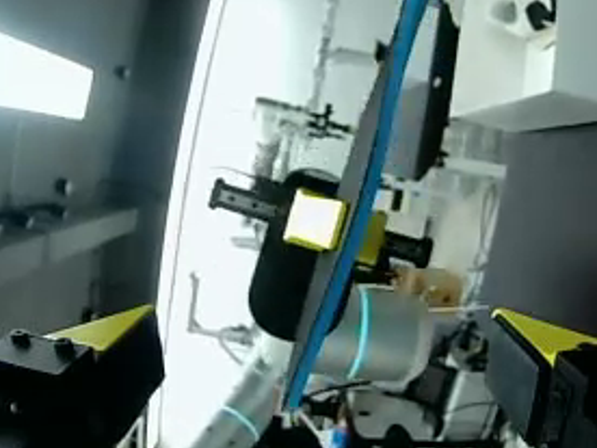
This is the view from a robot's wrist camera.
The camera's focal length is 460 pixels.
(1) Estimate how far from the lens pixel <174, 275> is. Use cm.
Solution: 532.5
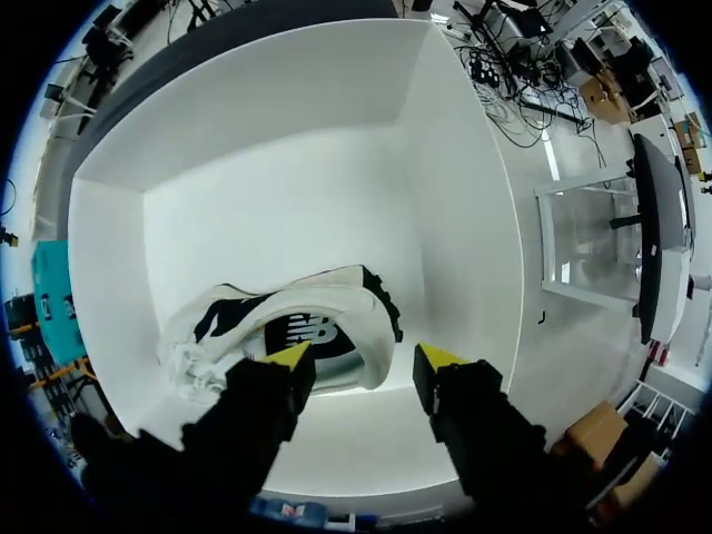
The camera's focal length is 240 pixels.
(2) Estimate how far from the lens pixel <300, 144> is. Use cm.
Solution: 22.2
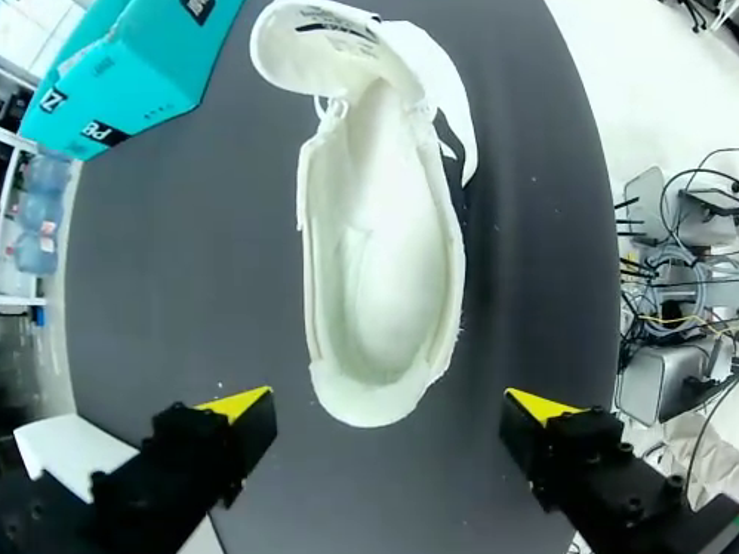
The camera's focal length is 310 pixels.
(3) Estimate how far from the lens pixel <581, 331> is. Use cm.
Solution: 20.4
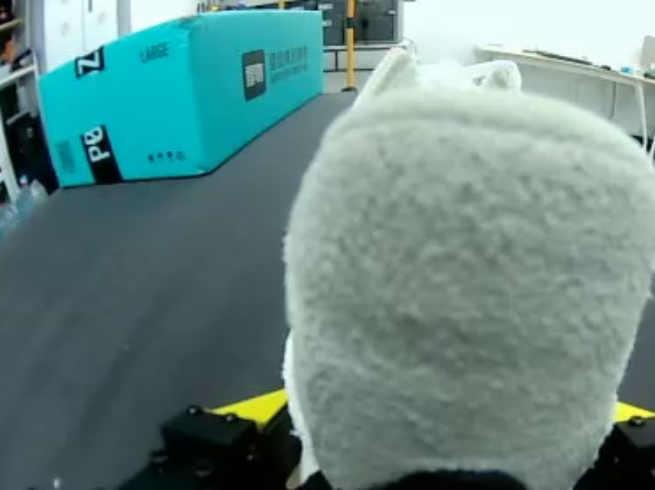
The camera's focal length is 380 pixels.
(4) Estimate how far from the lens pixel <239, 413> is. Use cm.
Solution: 8.8
